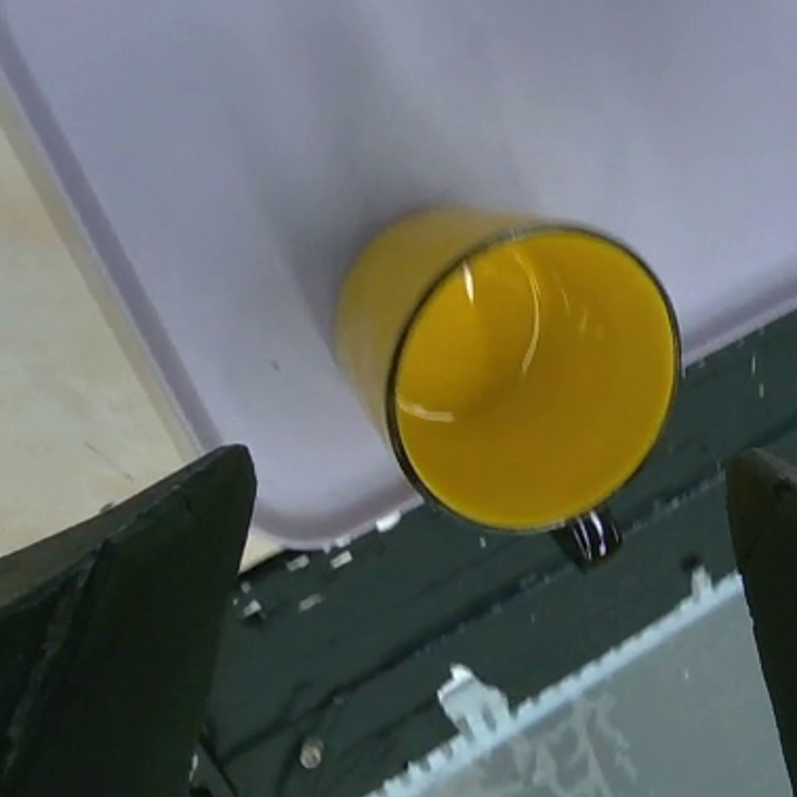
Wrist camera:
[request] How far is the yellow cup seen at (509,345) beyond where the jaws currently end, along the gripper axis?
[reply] Still 117mm.
